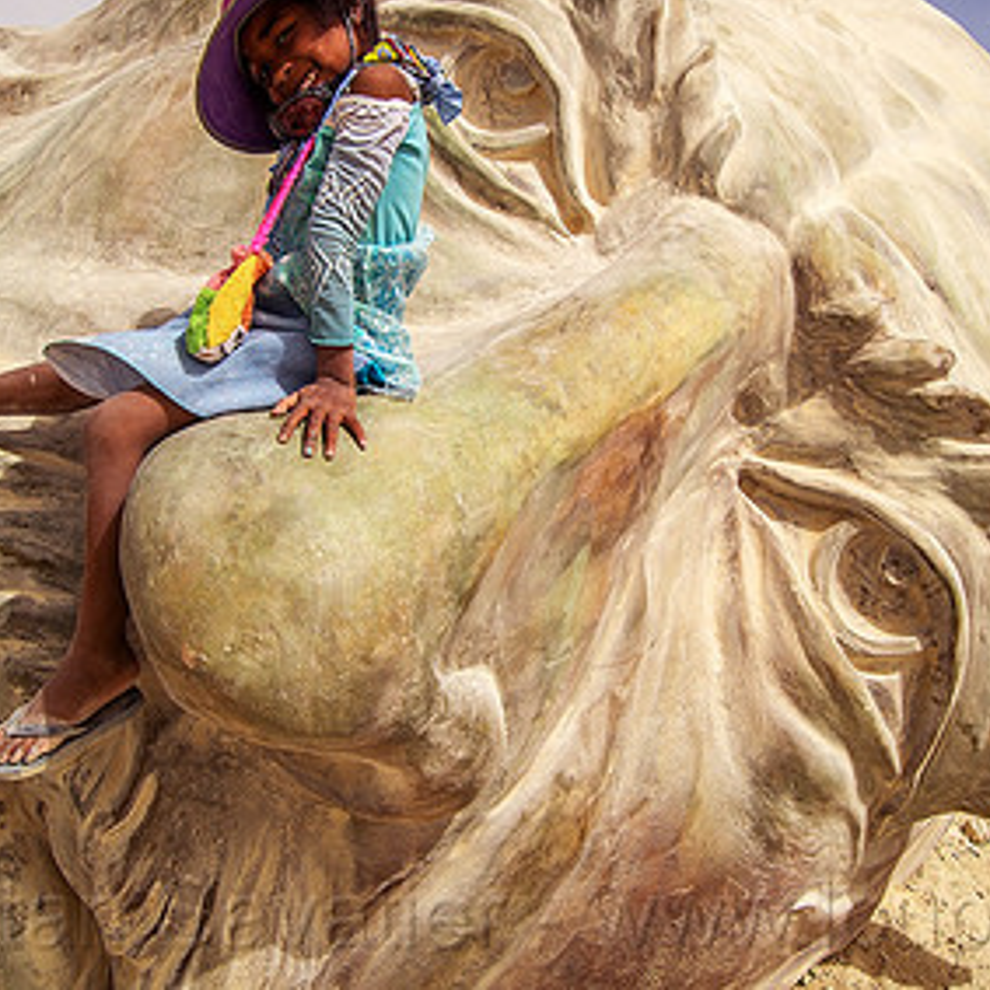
Report the depth value at the little girl located at (299, 316).
128cm
